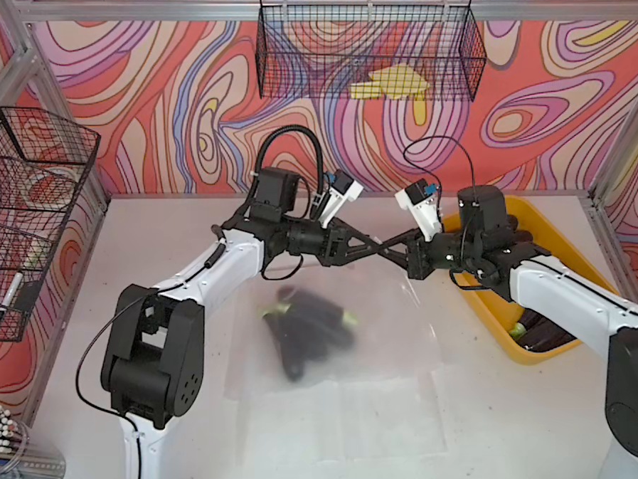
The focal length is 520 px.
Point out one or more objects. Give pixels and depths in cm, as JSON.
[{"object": "dark purple eggplant", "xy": [291, 324], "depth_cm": 95.7}, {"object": "yellow item in basket", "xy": [393, 82], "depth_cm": 92.8}]
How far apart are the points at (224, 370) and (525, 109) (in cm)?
80.9
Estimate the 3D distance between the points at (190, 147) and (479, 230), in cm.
70.5
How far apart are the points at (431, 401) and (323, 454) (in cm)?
21.0
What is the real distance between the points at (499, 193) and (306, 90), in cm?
50.5
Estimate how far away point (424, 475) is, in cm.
83.5
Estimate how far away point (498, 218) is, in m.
0.727
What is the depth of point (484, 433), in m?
0.881
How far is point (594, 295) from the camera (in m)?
0.576
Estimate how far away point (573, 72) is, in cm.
103.5
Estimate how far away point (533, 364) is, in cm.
93.7
